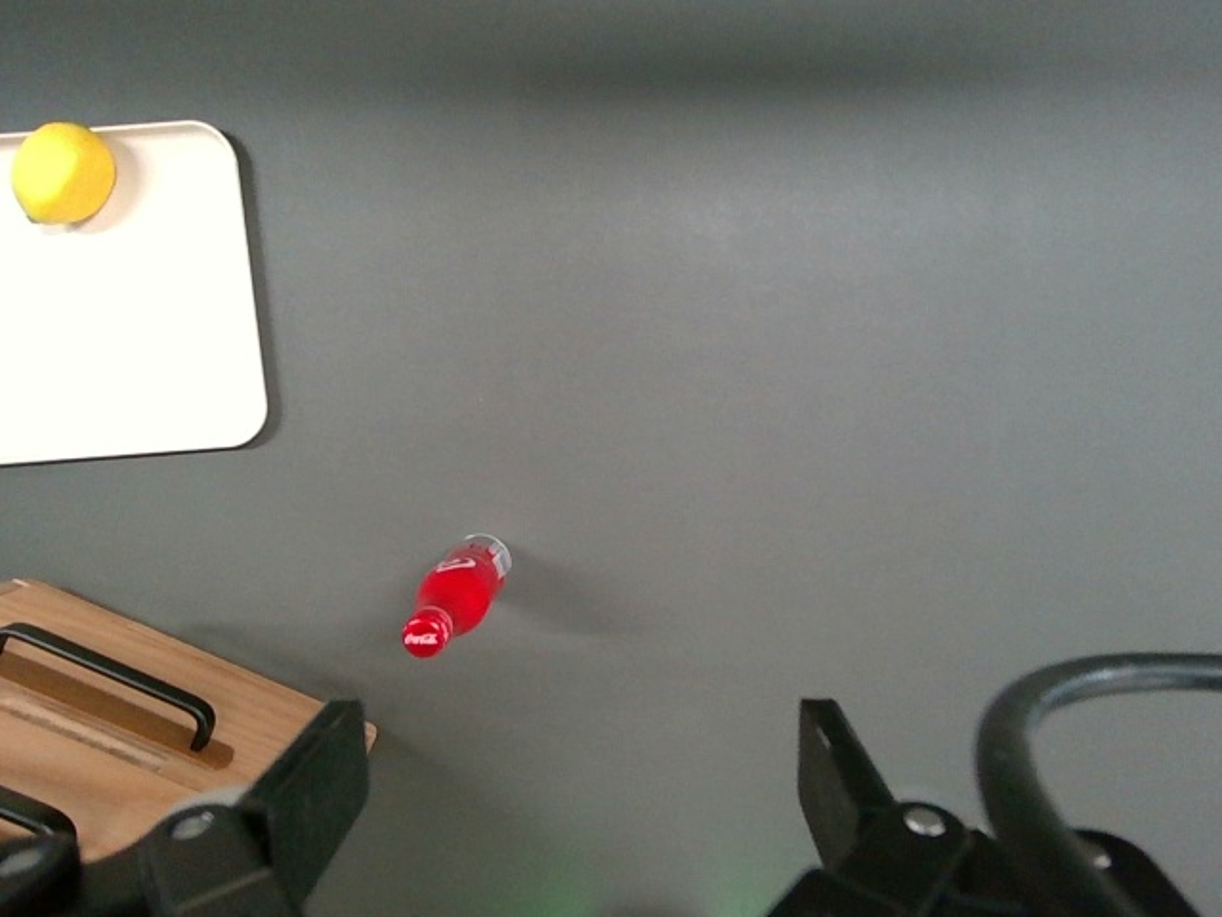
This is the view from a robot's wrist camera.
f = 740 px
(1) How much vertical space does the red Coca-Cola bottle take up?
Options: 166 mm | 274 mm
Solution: 166 mm
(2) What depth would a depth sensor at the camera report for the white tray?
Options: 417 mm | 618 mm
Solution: 618 mm
